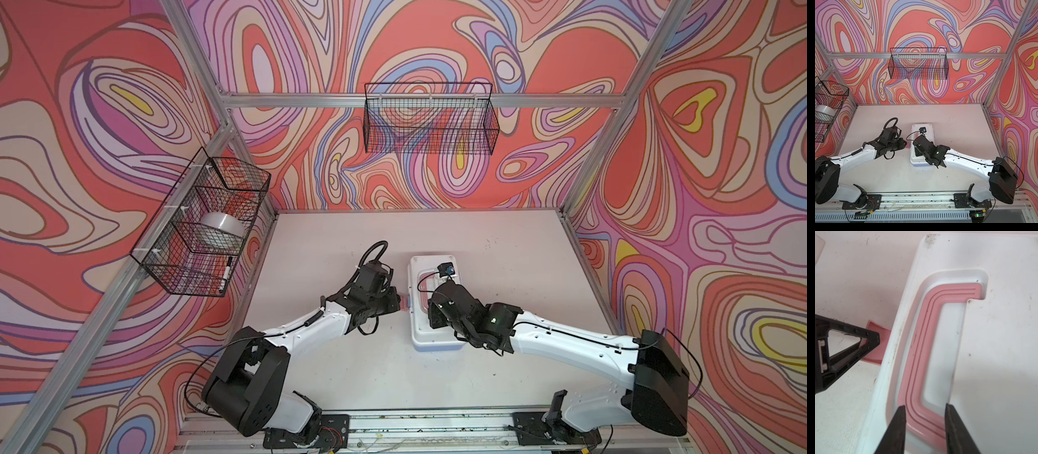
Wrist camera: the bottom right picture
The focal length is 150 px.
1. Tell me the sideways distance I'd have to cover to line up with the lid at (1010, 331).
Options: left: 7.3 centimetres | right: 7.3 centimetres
right: 7.3 centimetres
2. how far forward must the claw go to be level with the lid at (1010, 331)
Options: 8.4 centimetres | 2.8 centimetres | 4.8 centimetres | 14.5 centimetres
4.8 centimetres
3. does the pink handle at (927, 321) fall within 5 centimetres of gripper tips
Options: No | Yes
No
